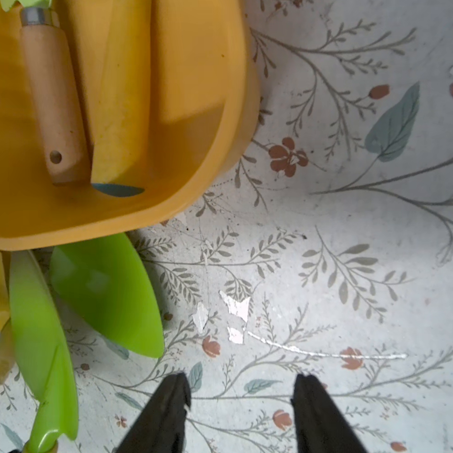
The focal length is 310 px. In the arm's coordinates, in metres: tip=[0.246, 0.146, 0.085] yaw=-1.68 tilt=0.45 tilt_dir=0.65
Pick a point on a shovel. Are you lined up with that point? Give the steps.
Shovel: at (99, 281)
Spot straight below the gripper: (289, 293)
Error right in the image ≈ -0.123 m
Error up in the image ≈ -0.005 m (measured parallel to the ground, though from here the point appears above the landing spot)
Image right, in the arm's axes = (cos(yaw), sin(yaw)) = (cos(-1.68), sin(-1.68)) = (-0.109, -0.994)
Image up, in the arm's axes = (-sin(yaw), cos(yaw)) = (0.994, -0.109)
Move = error right * image right + error up * image up = -0.123 * (-0.109, -0.994) + (-0.005) * (0.994, -0.109) = (0.008, 0.123) m
New position = tip + move = (0.246, 0.146) + (0.008, 0.123) = (0.254, 0.269) m
Distance to move = sqrt(0.008^2 + 0.123^2) = 0.123 m
Lined up (within 0.02 m)? 0.123 >= 0.02, so no
